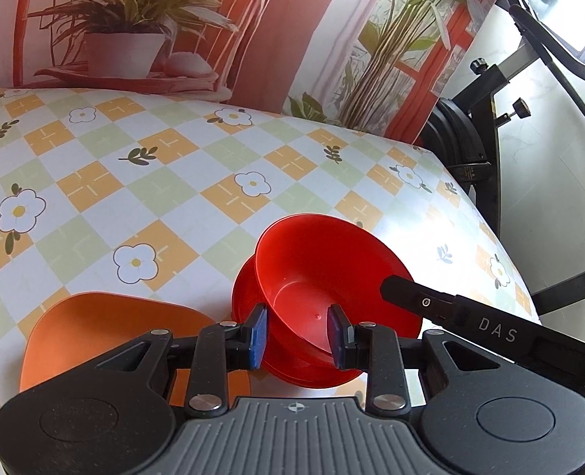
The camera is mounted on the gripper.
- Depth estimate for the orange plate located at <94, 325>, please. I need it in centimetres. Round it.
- 18 cm
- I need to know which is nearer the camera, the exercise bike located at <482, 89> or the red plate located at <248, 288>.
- The red plate
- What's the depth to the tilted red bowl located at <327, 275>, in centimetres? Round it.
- 23 cm
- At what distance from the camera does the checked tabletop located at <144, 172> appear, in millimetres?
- 307 mm
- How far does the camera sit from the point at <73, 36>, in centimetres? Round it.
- 32 cm
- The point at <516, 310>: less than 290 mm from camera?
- Nope
